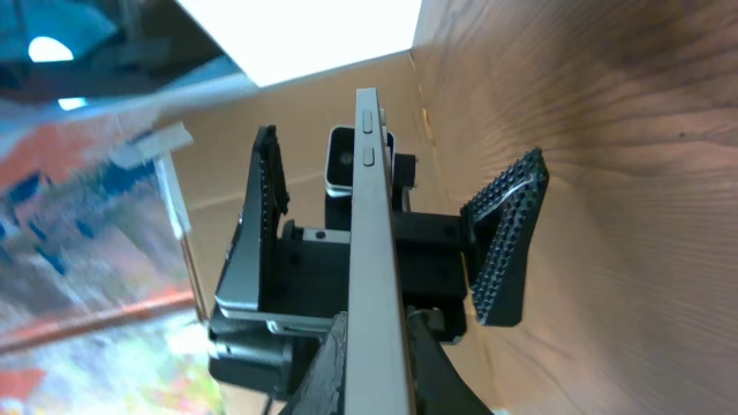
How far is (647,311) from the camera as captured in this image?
25.6 centimetres

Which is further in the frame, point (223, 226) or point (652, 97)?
point (223, 226)

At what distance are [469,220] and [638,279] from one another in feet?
0.51

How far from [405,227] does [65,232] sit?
3.076 feet

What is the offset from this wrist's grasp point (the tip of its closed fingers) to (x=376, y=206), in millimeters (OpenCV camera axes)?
(3, -35, 6)

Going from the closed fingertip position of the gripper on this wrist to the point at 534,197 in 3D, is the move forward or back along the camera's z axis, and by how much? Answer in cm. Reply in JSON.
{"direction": "forward", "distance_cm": 4.1}

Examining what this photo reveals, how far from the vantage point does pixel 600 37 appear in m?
0.23

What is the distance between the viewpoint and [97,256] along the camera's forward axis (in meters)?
0.83

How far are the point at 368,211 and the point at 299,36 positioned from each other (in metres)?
0.64

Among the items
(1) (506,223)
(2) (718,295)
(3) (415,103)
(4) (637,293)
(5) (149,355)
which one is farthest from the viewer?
(5) (149,355)

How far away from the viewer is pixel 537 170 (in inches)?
5.22

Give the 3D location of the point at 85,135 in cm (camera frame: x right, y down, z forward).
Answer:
(-61.4, -15.4, 81.4)

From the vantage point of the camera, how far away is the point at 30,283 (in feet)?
2.75

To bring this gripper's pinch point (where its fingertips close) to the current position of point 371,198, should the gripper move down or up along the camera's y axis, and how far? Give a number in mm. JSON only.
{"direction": "up", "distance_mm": 37}

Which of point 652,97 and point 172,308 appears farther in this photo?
point 172,308

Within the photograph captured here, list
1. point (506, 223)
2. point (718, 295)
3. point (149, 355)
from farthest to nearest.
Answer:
point (149, 355) → point (718, 295) → point (506, 223)

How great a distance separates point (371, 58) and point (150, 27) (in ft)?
1.34

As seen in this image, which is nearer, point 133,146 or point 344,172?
point 344,172

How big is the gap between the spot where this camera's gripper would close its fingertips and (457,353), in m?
0.80

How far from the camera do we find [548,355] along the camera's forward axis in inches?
18.10

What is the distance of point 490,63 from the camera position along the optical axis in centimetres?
41.7

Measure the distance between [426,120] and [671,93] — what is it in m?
0.63

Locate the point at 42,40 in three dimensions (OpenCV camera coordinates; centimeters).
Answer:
(-53.6, -27.3, 61.5)

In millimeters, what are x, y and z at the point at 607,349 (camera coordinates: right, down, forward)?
(208, 124, 320)

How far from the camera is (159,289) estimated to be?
0.84 m

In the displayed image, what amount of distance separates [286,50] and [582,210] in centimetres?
58.4

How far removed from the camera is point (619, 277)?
277 mm
